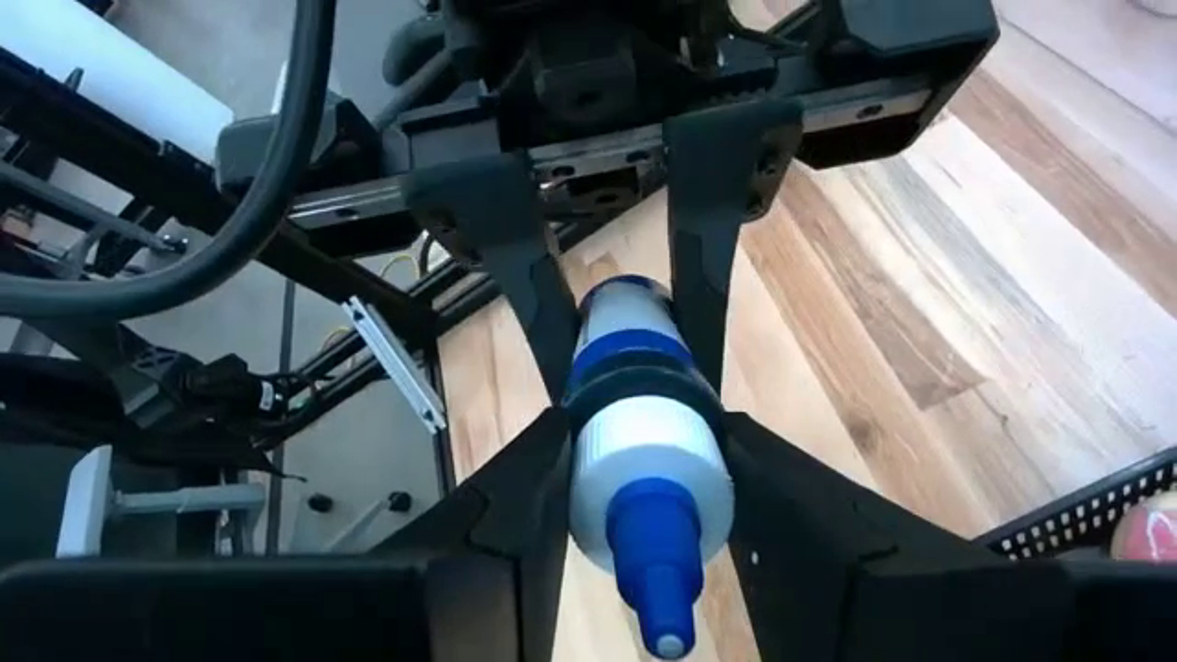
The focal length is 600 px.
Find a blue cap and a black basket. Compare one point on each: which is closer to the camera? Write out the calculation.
Blue cap: pixel (651, 517), depth ~ 8.2 cm
Black basket: pixel (1069, 525), depth ~ 27.5 cm
Compare the depths: 8.2 < 27.5
Answer: blue cap
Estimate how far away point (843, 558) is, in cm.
6.1
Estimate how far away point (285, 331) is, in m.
2.643
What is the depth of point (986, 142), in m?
0.412
